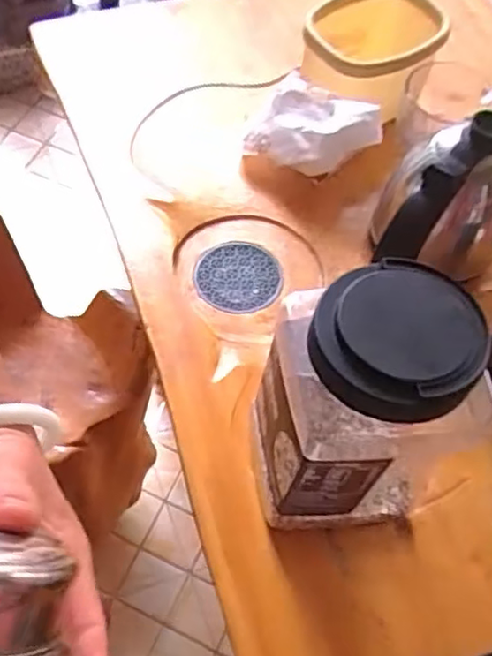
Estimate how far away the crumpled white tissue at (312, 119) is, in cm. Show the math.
Opposite edges: (265, 99), (377, 144)
True span ≈ 13.0 cm
Span in pixels = √((377 - 265)² + (144 - 99)²) = 121 px
Focal length ≈ 650 px
Distance from the camera = focal length × true span / span in pixels = 650 × 13.0 / 121 = 69.8 cm
